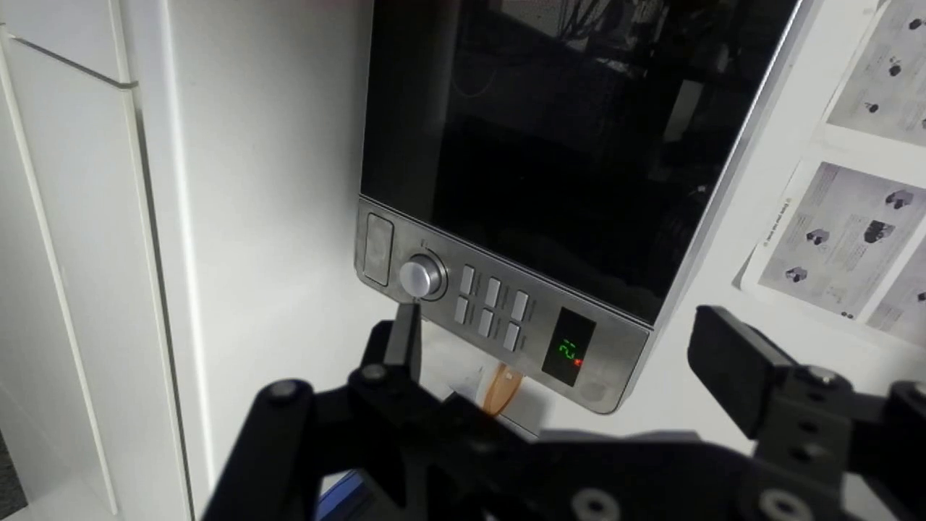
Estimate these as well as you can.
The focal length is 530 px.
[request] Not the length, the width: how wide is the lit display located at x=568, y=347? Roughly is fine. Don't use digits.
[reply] Two centimetres
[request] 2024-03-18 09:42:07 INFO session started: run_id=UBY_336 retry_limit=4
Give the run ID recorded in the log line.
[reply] UBY_336
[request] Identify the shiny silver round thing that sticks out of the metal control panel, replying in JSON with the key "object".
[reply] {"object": "control knob"}
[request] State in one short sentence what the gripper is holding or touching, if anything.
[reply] The gripper's jaws are open and don't appear to be holding anything.
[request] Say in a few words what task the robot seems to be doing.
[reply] Operating a microwave-like appliance
